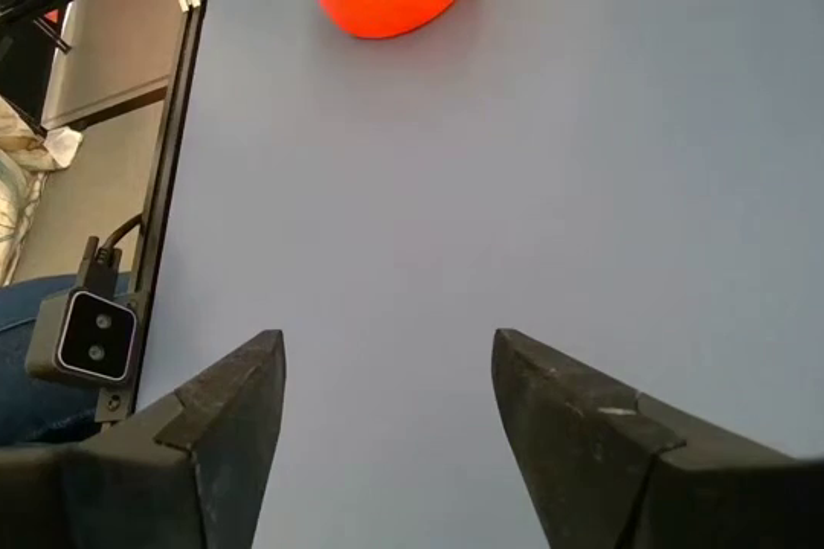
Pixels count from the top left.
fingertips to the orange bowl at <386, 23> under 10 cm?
No
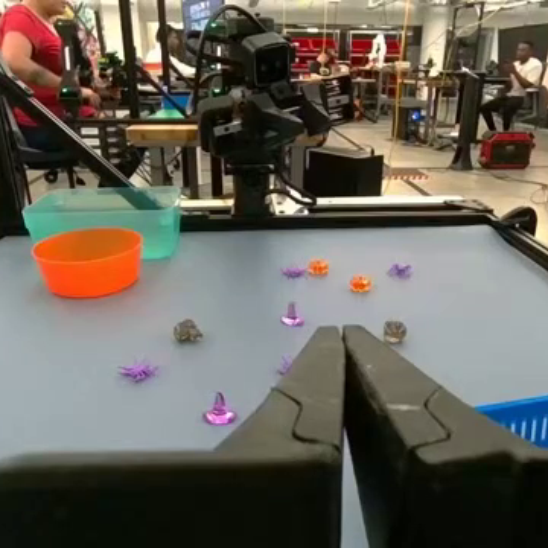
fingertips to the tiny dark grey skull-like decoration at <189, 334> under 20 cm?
No
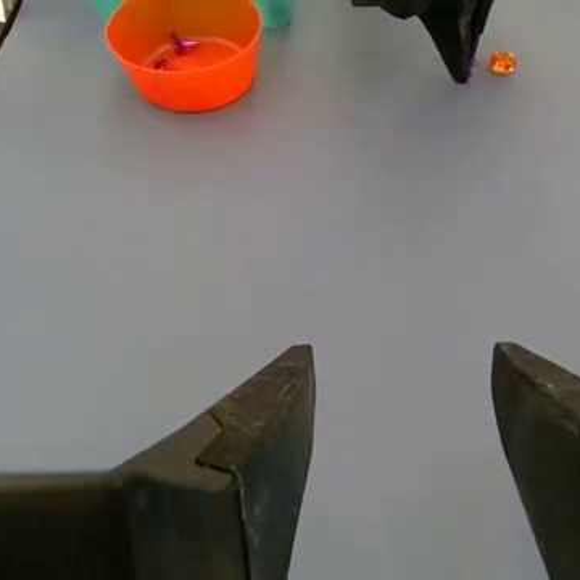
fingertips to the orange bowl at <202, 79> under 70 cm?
Yes
